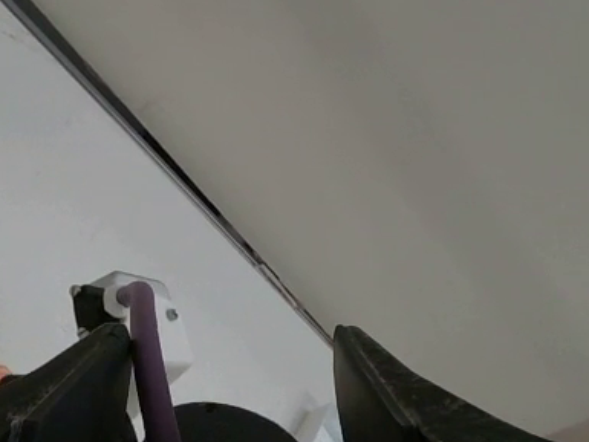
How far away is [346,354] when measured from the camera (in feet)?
0.419

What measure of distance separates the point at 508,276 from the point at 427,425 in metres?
0.762

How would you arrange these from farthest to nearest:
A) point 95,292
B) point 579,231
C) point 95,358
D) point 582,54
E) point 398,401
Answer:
point 579,231, point 582,54, point 95,292, point 95,358, point 398,401

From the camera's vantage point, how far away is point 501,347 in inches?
34.17

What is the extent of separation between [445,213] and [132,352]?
2.127 feet

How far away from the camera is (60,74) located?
2.076 ft

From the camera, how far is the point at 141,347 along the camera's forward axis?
145mm

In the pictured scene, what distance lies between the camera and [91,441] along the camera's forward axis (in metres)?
0.108

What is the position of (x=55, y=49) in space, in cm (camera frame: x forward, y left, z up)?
(64.8, 25.9, 18.5)

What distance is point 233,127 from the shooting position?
71.0 cm

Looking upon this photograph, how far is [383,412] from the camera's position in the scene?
9.2 centimetres

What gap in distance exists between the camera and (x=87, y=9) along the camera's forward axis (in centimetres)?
64.5

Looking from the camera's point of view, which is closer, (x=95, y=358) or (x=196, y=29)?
(x=95, y=358)

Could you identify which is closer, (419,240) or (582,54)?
(582,54)

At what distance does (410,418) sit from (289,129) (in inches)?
24.91

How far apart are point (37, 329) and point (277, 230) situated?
0.394m

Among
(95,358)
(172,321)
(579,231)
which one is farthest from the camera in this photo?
(579,231)

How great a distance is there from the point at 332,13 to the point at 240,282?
319mm

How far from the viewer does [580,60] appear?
634mm

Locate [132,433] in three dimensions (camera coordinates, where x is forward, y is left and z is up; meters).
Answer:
(0.173, 0.049, -0.064)

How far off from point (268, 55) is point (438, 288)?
1.257 ft

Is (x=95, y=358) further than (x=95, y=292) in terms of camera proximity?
No

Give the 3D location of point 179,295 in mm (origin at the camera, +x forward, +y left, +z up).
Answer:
(608, 119, -78)
